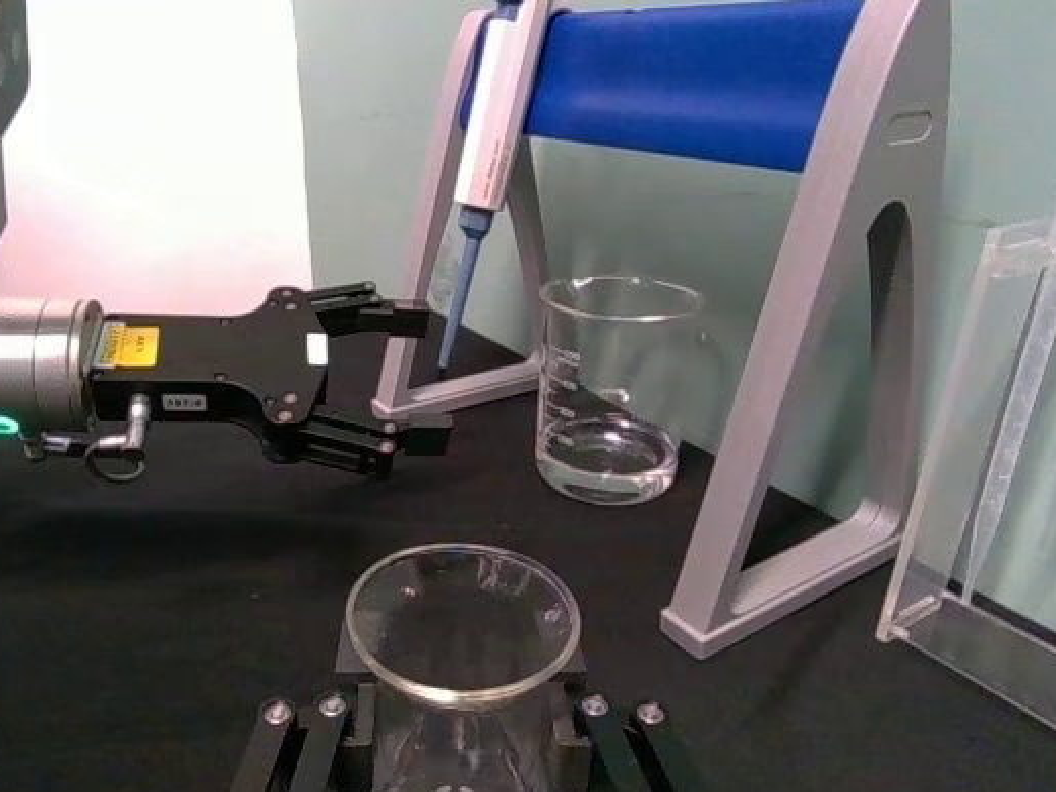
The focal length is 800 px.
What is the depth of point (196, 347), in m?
0.341
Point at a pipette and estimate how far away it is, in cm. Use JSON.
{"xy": [513, 35], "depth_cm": 44.3}
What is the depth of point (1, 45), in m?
0.238
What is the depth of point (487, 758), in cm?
13.8
